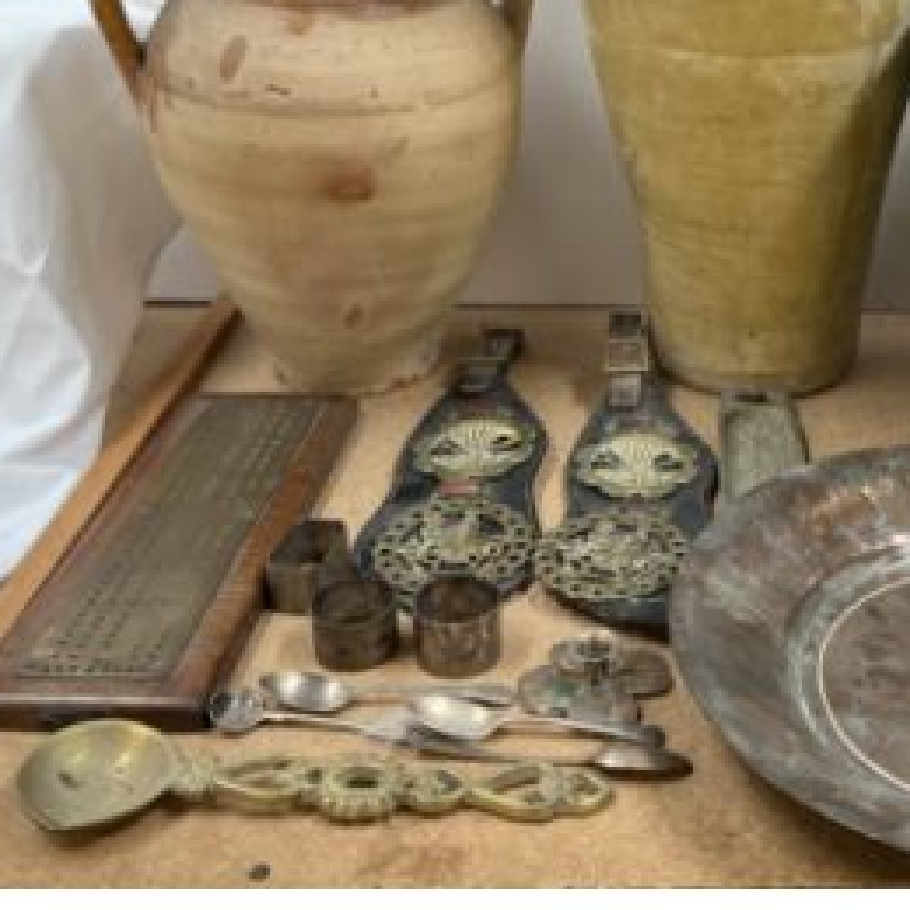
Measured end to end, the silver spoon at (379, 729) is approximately 143 mm.
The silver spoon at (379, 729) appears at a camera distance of 976 mm.
